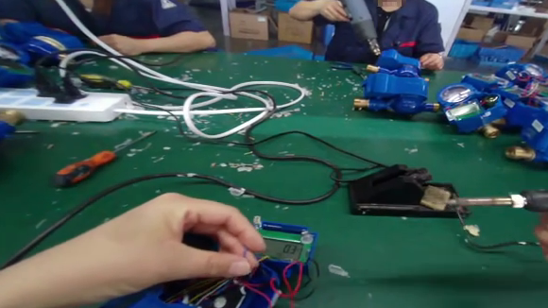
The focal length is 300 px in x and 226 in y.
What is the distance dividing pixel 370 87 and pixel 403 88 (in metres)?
0.075

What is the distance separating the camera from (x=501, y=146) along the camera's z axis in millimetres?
537

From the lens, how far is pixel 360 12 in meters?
0.866

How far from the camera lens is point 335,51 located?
1287mm

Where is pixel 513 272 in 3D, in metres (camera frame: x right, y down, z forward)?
(0.262, 0.176, 0.294)

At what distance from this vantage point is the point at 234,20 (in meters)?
4.093

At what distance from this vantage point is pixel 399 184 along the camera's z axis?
1.185 ft

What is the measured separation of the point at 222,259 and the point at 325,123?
45.1 centimetres

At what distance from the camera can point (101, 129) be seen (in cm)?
59.0

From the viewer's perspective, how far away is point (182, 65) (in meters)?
0.947

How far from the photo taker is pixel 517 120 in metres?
0.522

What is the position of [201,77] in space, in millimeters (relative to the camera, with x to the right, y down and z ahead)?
(-182, -274, 849)

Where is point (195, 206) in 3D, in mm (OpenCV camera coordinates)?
(-47, 45, 218)

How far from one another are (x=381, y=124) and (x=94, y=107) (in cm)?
53.2

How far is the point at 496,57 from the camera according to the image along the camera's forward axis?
152.84 inches

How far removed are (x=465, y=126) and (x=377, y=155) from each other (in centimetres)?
22.8
